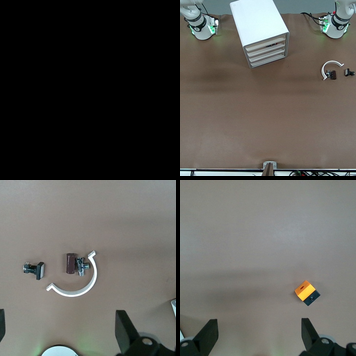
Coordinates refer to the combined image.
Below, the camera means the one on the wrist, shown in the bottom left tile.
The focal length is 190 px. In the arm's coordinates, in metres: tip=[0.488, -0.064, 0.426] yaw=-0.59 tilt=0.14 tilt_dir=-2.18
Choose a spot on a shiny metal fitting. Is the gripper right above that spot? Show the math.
Shiny metal fitting: at (81, 266)
Spot straight below the gripper: (68, 237)
Offset right in the image ≈ 0.038 m
Offset up in the image ≈ -0.089 m
Image right, in the arm's axes = (cos(yaw), sin(yaw)) = (cos(-0.59), sin(-0.59)) = (0.831, -0.556)
Image up, in the arm's axes = (-sin(yaw), cos(yaw)) = (0.556, 0.831)
Move = offset right × image right + offset up × image up = 0.038 × (0.831, -0.556) + (-0.089) × (0.556, 0.831) = (-0.018, -0.095) m
Target = tip + move = (0.488, -0.064) + (-0.018, -0.095) = (0.470, -0.159) m
Distance to move = √((-0.018)² + (-0.095)²) = 0.097 m
Lined up (within 0.02 m)? 0.097 ≥ 0.02, so no
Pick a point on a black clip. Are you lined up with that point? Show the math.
Black clip: at (35, 269)
Spot straight below the gripper: (68, 237)
Offset right in the image ≈ -0.107 m
Offset up in the image ≈ -0.097 m
Image right, in the arm's axes = (cos(yaw), sin(yaw)) = (cos(-0.59), sin(-0.59)) = (0.831, -0.556)
Image up, in the arm's axes = (-sin(yaw), cos(yaw)) = (0.556, 0.831)
Move = offset right × image right + offset up × image up = -0.107 × (0.831, -0.556) + (-0.097) × (0.556, 0.831) = (-0.143, -0.021) m
Target = tip + move = (0.488, -0.064) + (-0.143, -0.021) = (0.345, -0.085) m
Distance to move = √((-0.143)² + (-0.021)²) = 0.145 m
Lined up (within 0.02 m)? 0.145 ≥ 0.02, so no
